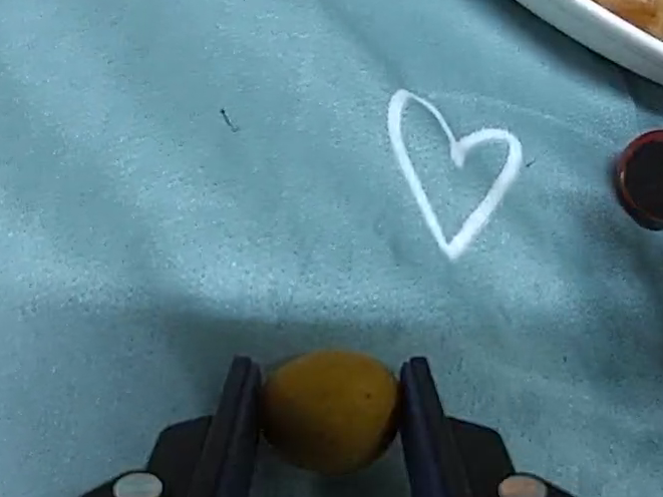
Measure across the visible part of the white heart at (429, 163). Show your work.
Physical span ≈ 3.5 cm
Edge pixels: (389, 137), (498, 208)
Apparent span = √((498 − 389)² + (208 − 137)²) = 130 px
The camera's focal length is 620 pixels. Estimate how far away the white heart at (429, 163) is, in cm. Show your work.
Distance from the camera = focal length × physical span / apparent span = 620 × 3.5 / 130 = 16.7 cm
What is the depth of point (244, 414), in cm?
10.0
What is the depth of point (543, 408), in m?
0.14
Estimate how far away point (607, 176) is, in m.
0.18
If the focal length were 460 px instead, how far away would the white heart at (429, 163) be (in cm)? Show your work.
Distance from the camera = focal length × physical span / apparent span = 460 × 3.5 / 130 = 12.4 cm
